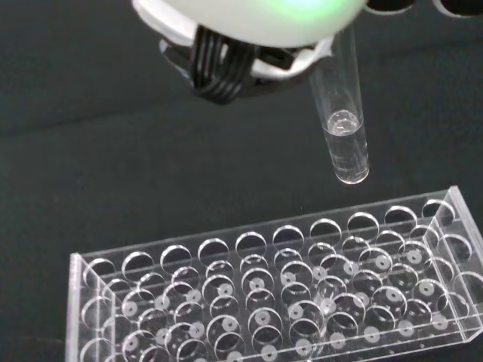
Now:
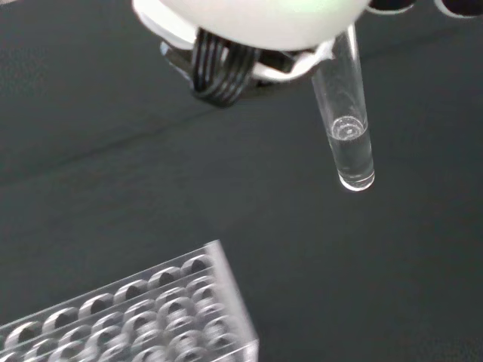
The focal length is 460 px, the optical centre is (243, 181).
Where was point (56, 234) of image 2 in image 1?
[250, 155]
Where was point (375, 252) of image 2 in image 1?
out of view
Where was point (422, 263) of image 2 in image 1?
out of view
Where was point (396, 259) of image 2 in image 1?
out of view
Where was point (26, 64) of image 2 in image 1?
out of view
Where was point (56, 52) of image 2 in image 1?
out of view
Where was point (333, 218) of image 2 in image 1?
out of view
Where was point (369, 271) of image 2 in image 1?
out of view
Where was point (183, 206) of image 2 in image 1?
[386, 149]
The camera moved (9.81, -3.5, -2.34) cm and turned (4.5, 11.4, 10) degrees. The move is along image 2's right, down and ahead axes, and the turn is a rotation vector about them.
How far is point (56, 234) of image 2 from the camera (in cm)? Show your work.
Match in image 1: (250, 155)
Lens distortion: small
Corrected for the turn = (250, 155) rotated by (-4.5, -11.4, -10) degrees = (156, 198)
Parallax in x = 156 − 56 = 100 px
Pixels from centre = 156 − 243 = -87 px
Depth = (focal length × move right − pixels from centre × move ahead) / parallax = (460 × 9.81 − (-87) × (-2.34)) / 100 = (4512.6 − 203.58) / 100 = 4309.02 / 100 = 43.1 cm
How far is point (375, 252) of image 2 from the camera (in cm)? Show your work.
Match in image 1: out of view, so can't triangulate
Depth ≈ 42.1 cm
